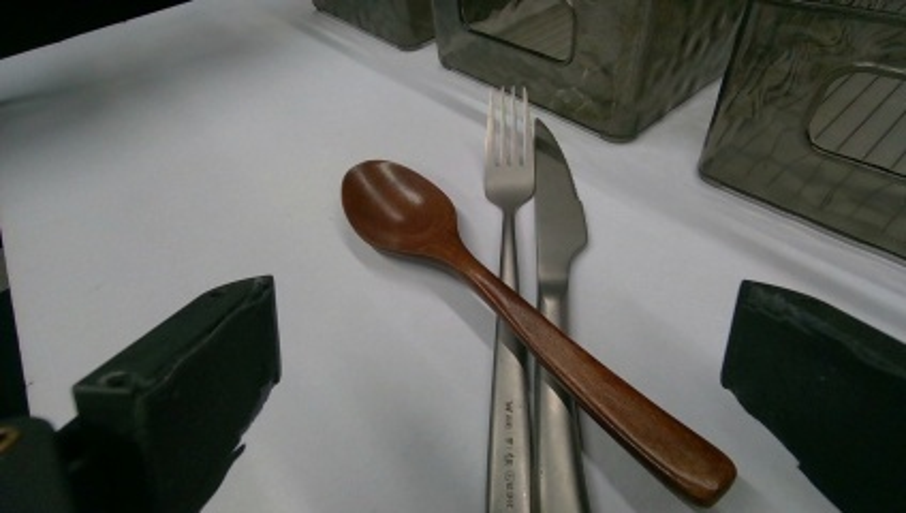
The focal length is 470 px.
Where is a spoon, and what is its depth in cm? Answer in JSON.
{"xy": [400, 210], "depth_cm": 19.0}
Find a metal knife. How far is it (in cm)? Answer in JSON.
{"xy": [560, 231], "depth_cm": 19.0}
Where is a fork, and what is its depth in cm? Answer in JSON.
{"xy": [507, 137], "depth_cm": 24.2}
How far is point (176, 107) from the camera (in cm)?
32.0
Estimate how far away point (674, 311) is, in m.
0.16
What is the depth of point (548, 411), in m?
0.14
